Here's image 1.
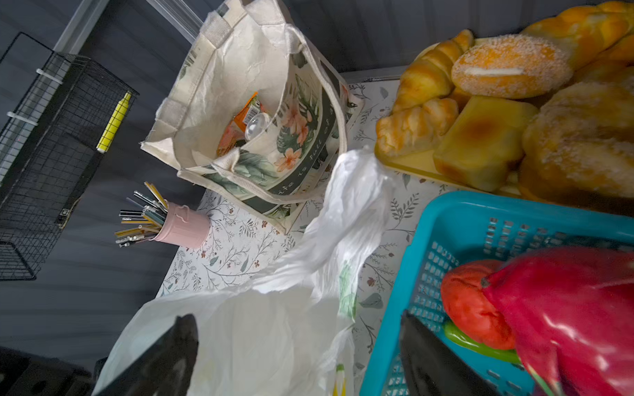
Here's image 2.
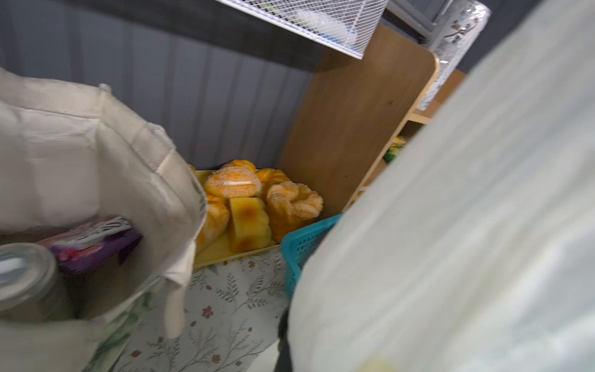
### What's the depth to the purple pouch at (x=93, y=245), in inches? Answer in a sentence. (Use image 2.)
The camera is 10 in from the purple pouch at (x=93, y=245).

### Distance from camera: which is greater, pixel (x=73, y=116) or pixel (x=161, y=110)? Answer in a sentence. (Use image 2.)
I think pixel (x=161, y=110).

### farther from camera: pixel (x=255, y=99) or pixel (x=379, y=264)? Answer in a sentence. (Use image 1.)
It would be pixel (x=255, y=99).

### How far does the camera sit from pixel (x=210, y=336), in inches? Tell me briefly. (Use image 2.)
Estimated at 14 in.

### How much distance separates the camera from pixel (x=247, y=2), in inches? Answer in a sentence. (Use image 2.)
The depth is 11 in.

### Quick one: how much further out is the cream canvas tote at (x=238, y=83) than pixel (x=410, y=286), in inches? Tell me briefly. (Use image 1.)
Close to 7 in.

